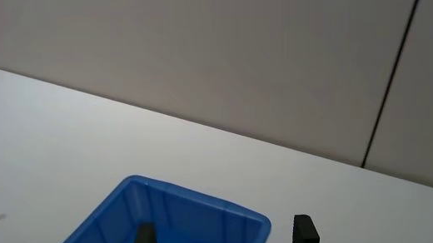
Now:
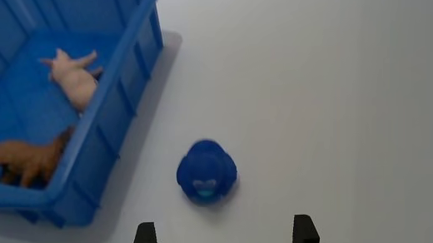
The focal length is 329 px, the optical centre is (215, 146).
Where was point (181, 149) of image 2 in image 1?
out of view
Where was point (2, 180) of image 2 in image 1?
out of view
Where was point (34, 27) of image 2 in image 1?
[141, 220]
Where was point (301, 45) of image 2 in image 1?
out of view
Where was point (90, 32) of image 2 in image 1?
[190, 238]
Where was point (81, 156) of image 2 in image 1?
out of view
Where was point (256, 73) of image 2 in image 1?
out of view
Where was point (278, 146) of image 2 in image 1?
out of view
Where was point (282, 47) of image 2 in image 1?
out of view
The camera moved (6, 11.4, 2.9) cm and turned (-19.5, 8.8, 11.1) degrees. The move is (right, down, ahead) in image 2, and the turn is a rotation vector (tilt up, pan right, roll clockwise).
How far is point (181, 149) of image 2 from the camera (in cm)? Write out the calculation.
In image 1: out of view, so can't triangulate
Depth ~ 29.0 cm
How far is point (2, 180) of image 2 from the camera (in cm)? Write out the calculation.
In image 1: out of view, so can't triangulate
Depth ~ 26.2 cm
